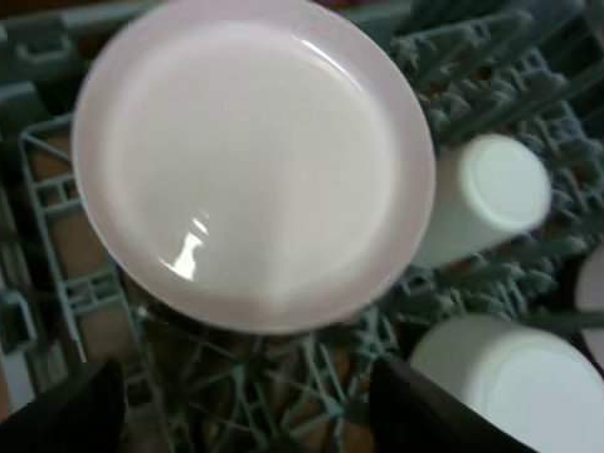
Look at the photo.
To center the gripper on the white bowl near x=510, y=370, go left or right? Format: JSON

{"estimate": "right"}

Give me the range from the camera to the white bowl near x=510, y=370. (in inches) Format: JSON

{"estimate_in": 8.6}

